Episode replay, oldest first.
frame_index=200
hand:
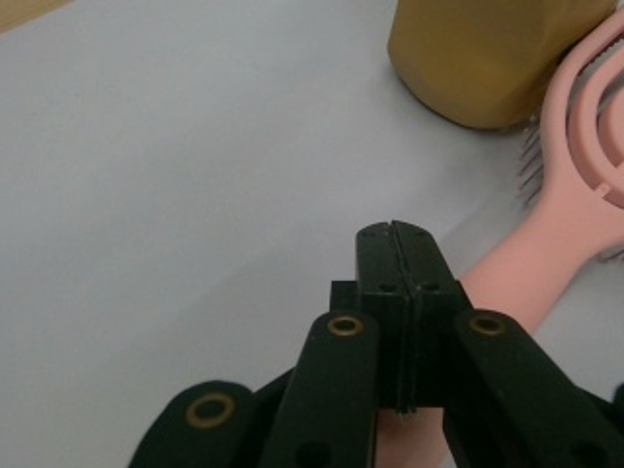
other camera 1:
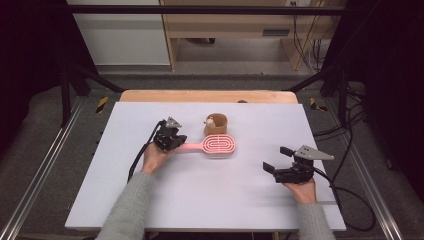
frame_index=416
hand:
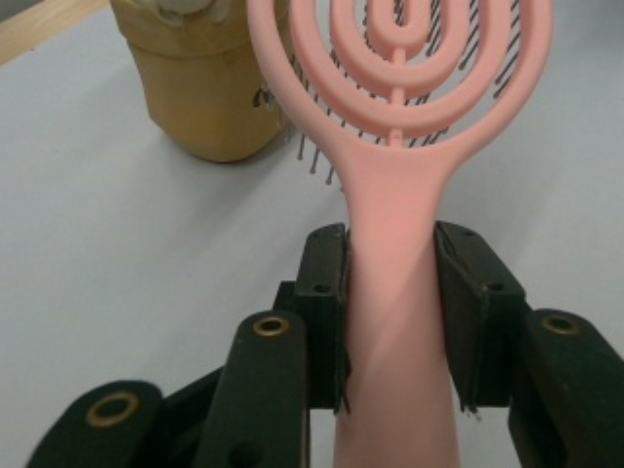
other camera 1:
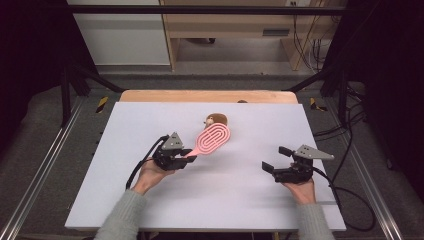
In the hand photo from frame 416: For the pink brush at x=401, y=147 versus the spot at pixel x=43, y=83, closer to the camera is the pink brush at x=401, y=147.
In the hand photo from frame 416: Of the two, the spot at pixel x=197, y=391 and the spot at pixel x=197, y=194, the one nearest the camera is the spot at pixel x=197, y=391.
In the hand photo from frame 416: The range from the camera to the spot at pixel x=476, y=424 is 0.143 m.
